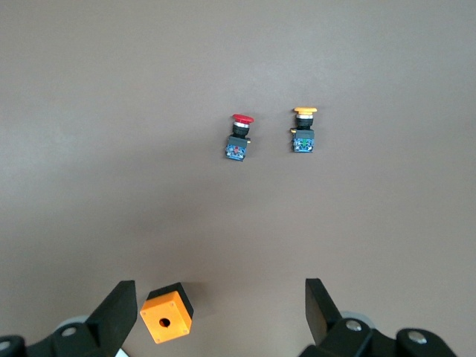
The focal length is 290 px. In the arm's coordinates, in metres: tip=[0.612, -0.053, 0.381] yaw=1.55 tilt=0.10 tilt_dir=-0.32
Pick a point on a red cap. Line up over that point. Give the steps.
Red cap: pixel (240, 118)
Going straight down, the gripper lands at: (238, 167)
Offset right in the picture ≈ 0.006 m
Offset up in the picture ≈ 0.090 m
Picture right, in the arm's axes = (cos(yaw), sin(yaw)) = (cos(1.55), sin(1.55)) = (0.021, 1.000)
Picture up, in the arm's axes = (-sin(yaw), cos(yaw)) = (-1.000, 0.021)
Move = offset right · picture right + offset up · picture up = 0.006 · (0.021, 1.000) + 0.090 · (-1.000, 0.021) = (-0.090, 0.008) m
Target = tip + move = (0.612, -0.053) + (-0.090, 0.008) = (0.522, -0.045) m
Length of the move = √((-0.090)² + 0.008²) = 0.090 m
Lined up to begin with (within 0.02 m)? 0.090 ≥ 0.02, so no
